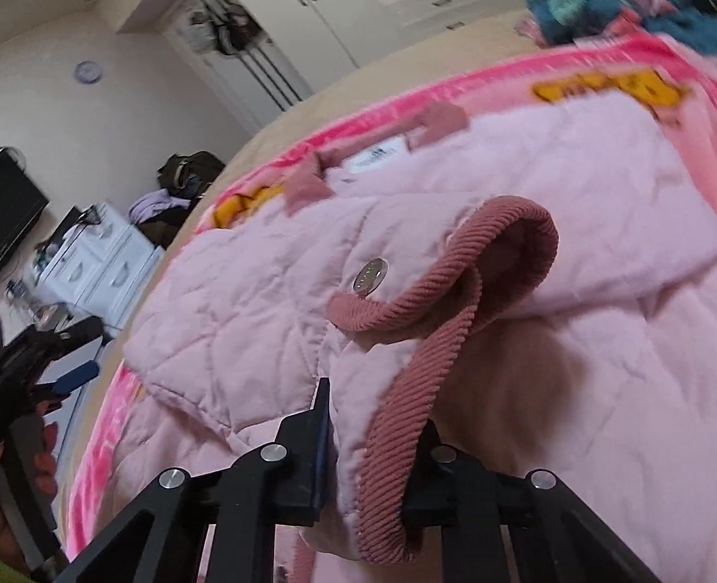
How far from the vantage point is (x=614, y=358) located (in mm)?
113

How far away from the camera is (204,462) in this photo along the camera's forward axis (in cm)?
20.3

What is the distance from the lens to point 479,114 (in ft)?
1.22

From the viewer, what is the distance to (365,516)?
6.5cm

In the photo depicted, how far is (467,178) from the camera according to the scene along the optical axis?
0.669 feet

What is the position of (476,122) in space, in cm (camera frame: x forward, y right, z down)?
(30.1, 12.3, -17.9)

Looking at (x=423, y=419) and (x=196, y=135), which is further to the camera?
(x=196, y=135)

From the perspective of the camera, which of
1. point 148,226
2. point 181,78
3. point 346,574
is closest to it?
point 346,574

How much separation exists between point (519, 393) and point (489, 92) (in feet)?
1.48

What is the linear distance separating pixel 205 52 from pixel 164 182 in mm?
1685

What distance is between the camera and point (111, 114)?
1.64 metres

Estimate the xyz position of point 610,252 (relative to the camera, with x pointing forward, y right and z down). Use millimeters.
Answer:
(125, 121, -20)

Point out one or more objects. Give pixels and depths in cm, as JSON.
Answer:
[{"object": "ribbed corduroy cuff", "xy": [413, 384], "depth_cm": 7.6}]

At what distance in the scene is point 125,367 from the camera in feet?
1.55

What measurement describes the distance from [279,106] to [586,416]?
351.5 centimetres

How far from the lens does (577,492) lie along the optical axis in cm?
8.8

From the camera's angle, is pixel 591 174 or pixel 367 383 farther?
pixel 591 174

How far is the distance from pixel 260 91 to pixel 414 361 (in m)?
3.52
